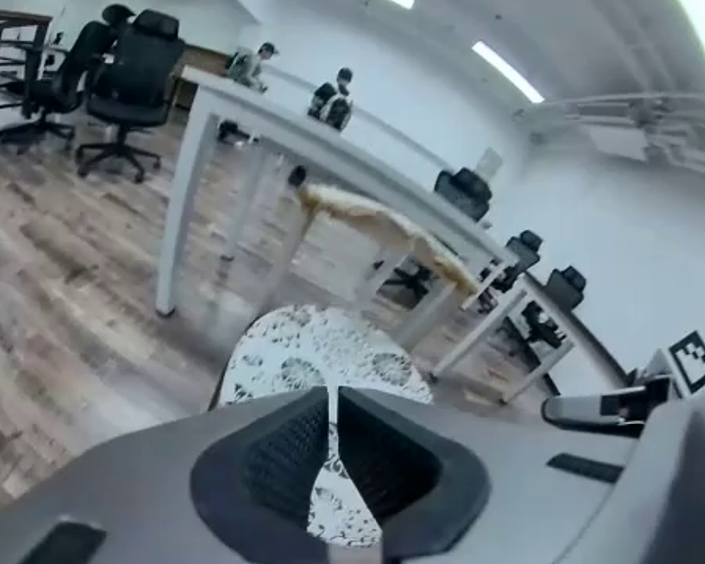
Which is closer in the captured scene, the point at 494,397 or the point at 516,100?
the point at 494,397

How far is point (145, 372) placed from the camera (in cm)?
54.3

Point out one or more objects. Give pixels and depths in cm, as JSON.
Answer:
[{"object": "cushion", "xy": [318, 352], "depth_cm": 43.0}, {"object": "white desk", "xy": [293, 129], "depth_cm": 43.0}]

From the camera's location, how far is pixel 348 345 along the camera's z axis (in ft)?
1.571

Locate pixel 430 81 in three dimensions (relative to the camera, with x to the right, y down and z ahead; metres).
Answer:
(1.485, -3.572, 3.420)

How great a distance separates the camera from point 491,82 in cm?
314.1

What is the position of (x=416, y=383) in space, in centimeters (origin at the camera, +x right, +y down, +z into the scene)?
(13.6, 21.4, 48.3)

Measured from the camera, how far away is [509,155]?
3.942 metres

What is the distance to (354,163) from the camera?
46.0 centimetres

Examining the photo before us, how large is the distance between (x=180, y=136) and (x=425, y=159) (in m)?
4.121

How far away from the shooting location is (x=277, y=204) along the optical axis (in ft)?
6.988

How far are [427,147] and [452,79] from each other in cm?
136.3

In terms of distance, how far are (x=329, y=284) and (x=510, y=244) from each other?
2.724 metres

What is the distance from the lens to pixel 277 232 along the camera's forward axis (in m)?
1.683

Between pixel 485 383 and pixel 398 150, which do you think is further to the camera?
pixel 398 150

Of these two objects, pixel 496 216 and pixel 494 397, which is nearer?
pixel 494 397

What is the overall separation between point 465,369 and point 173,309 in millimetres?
1779

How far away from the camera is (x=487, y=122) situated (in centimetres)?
368.2
